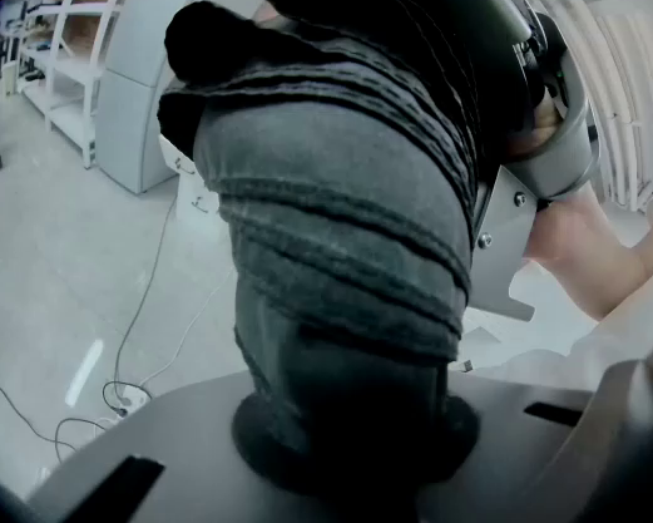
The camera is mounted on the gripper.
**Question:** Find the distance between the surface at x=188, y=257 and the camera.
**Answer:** 94.6 centimeters

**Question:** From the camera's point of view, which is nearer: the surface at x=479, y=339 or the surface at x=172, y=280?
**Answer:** The surface at x=172, y=280

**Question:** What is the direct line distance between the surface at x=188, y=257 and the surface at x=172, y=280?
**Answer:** 16.3 centimeters

